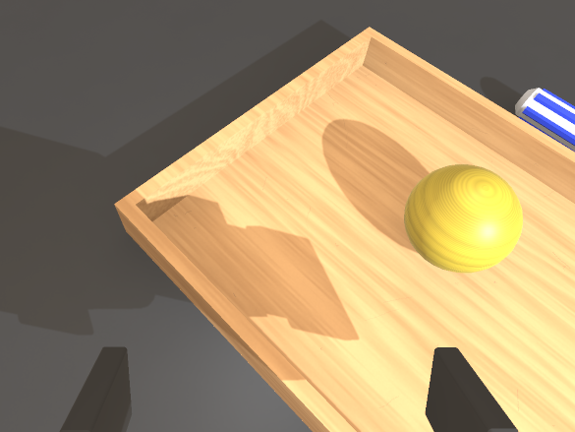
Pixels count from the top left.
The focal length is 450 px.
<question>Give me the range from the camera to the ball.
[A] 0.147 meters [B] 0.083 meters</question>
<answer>A</answer>
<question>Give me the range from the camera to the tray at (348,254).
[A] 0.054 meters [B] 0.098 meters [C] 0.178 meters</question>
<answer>C</answer>
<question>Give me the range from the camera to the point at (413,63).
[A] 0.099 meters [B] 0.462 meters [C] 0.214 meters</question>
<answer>C</answer>
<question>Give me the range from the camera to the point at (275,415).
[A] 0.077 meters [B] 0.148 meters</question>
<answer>B</answer>
